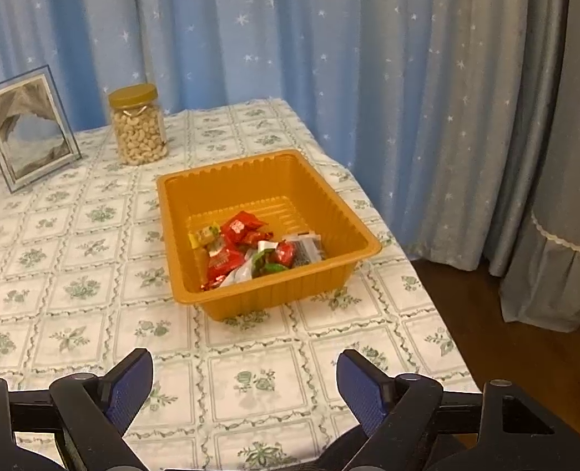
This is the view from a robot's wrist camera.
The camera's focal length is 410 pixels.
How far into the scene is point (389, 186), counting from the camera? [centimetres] around 124.5 cm
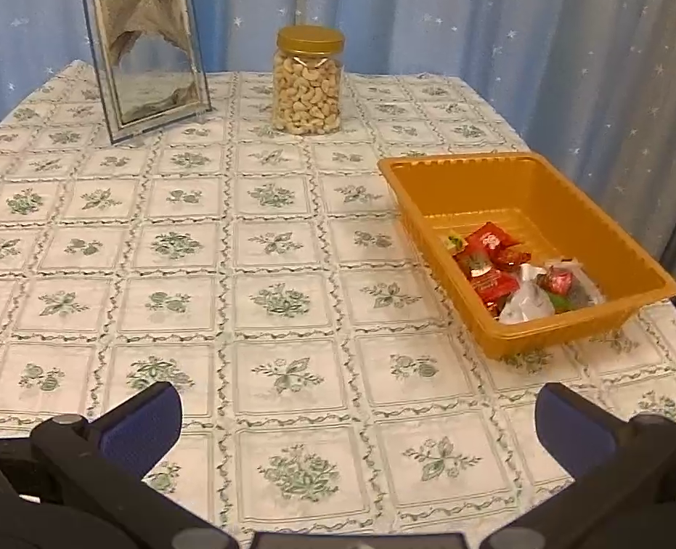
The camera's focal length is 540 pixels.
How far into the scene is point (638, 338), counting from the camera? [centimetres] around 46.6 cm
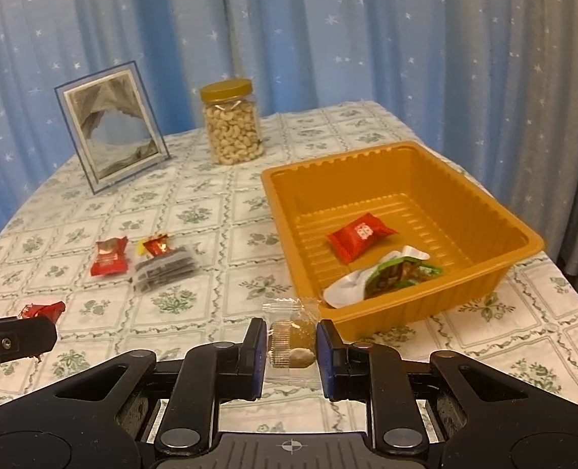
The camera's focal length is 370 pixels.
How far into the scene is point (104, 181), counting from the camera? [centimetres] around 63.9 cm
